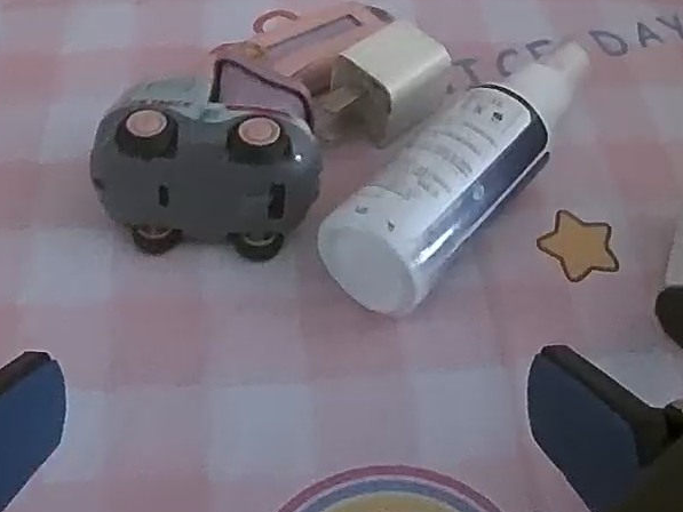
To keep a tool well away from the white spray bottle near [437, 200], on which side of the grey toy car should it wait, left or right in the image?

left

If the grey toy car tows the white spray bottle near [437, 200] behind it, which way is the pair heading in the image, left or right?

left

